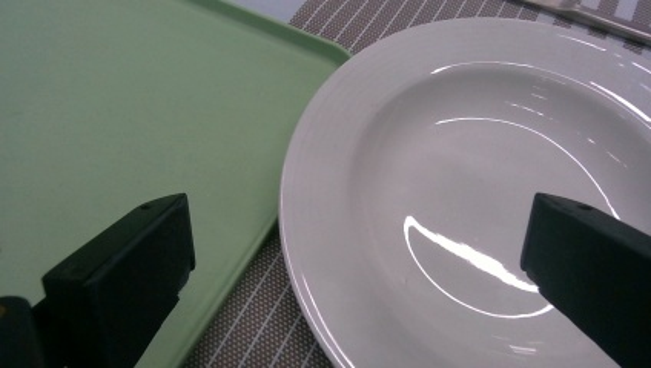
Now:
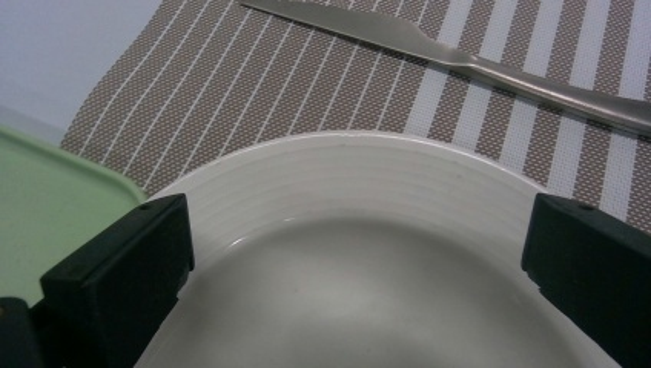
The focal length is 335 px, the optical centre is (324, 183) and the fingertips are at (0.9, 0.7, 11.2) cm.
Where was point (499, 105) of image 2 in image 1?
[594, 37]
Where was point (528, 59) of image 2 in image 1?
[618, 9]
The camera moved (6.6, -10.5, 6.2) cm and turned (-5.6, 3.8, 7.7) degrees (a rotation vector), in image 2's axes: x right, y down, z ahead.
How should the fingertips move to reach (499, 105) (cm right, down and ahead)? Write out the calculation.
Match in image 1: (594, 37)
Lens distortion: small
With the camera's turn undone = (594, 37) rotated by (5.6, -3.8, -7.7) degrees = (548, -30)
Parallax in y = -30 - 105 = -135 px
Pixels from centre = -30 - 183 = -213 px
Depth = (focal length * move down - pixels from centre * move ahead) / parallax = (335 * (-10.5) - (-213) * 6.2) / (-135) = (-3517.5 - (-1320.6)) / (-135) = -2196.9 / (-135) = 16.3 cm
Right of the camera = (x - centre x) * depth / focal length = (499 - 324) * 16.3 / 335 = 8.5 cm
Down from the camera = (y - centre y) * depth / focal length = (105 - 183) * 16.3 / 335 = -3.8 cm
From the fingertips = (right, down, depth) - fingertips = (8.5, -3.8, 16.3) - (0.9, 0.7, 11.2) = (7.6, -4.5, 5.1) cm
Between the fingers? no
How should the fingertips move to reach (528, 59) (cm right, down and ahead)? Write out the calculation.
Match in image 1: (618, 9)
Lens distortion: small
With the camera's turn undone = (618, 9) rotated by (5.6, -3.8, -7.7) degrees = (570, -62)
Parallax in y = -62 - 59 = -121 px
Pixels from centre = -62 - 183 = -245 px
Depth = (focal length * move down - pixels from centre * move ahead) / parallax = (335 * (-10.5) - (-245) * 6.2) / (-121) = (-3517.5 - (-1519)) / (-121) = -1998.5 / (-121) = 16.5 cm
Right of the camera = (x - centre x) * depth / focal length = (528 - 324) * 16.5 / 335 = 10.0 cm
Down from the camera = (y - centre y) * depth / focal length = (59 - 183) * 16.5 / 335 = -6.1 cm
From the fingertips = (right, down, depth) - fingertips = (10.0, -6.1, 16.5) - (0.9, 0.7, 11.2) = (9.1, -6.8, 5.3) cm
Between the fingers? no
